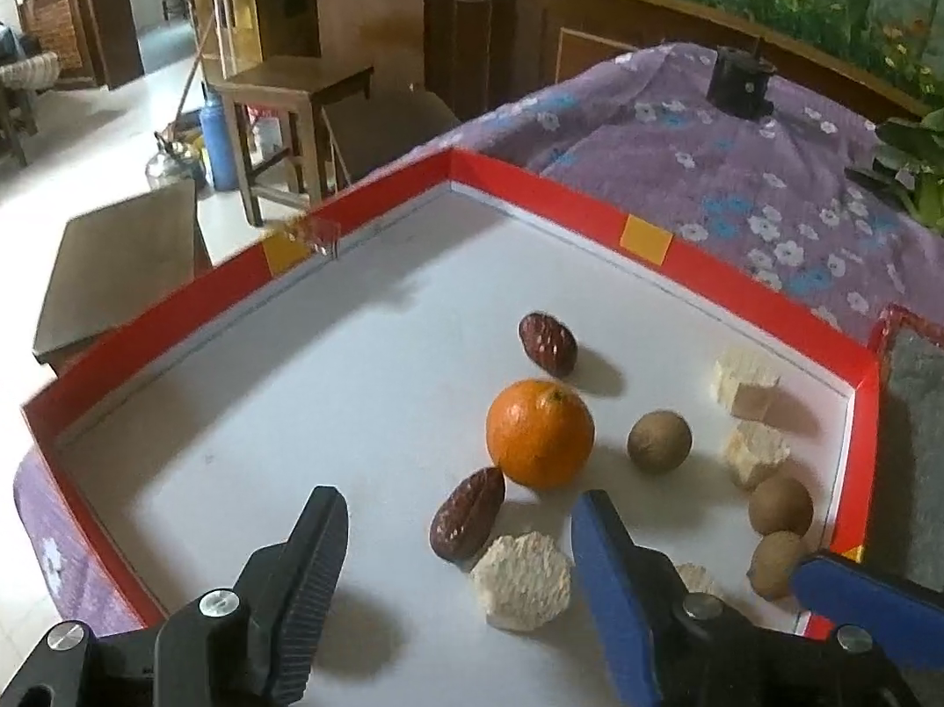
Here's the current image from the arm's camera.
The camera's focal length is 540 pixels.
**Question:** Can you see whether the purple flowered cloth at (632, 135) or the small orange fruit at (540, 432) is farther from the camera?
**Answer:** purple flowered cloth

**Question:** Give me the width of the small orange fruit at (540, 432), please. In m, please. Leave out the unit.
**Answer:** 0.033

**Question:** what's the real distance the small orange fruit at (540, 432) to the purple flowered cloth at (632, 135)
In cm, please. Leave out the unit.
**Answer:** 32.7

